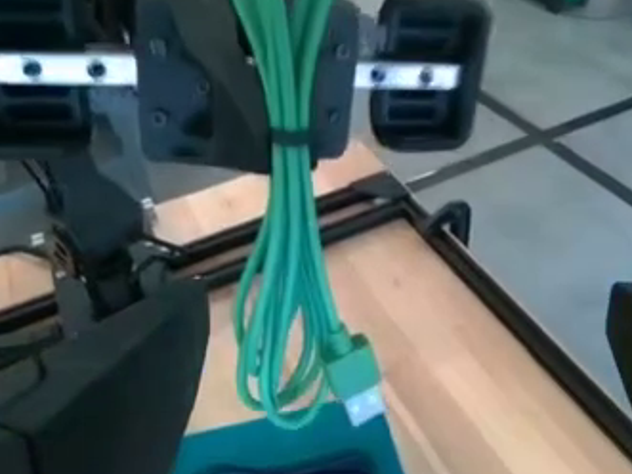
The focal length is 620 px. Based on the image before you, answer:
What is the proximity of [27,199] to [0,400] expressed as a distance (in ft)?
6.883

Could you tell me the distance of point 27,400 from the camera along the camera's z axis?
6.7cm

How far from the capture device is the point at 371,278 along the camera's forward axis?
744mm

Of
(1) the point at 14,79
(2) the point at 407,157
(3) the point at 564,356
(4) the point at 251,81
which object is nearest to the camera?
(4) the point at 251,81

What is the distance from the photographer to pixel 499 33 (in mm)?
3111

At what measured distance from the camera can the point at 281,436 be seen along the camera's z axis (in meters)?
0.550

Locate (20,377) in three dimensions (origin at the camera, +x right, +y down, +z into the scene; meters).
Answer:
(-0.033, 0.016, 0.072)

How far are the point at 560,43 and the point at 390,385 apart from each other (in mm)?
2853

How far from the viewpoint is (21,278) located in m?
0.782

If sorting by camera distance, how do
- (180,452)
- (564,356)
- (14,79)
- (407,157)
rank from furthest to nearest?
(407,157) > (564,356) > (180,452) > (14,79)

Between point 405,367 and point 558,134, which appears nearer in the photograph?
point 405,367

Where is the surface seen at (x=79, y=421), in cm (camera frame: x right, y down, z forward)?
(-2.5, 2.0, 6.9)

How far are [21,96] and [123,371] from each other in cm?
17.1

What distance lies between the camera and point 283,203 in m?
0.160

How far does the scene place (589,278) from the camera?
183.2cm

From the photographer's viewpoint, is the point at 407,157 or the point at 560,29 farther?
the point at 560,29

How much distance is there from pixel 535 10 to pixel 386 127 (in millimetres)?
3490

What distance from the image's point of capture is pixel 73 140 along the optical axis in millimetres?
221

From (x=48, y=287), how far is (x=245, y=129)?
0.668 m

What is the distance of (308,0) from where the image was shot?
0.154m

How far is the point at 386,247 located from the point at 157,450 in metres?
0.697

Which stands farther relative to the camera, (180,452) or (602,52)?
(602,52)

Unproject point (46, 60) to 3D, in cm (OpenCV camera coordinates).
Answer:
(-8.7, -5.7, 20.3)
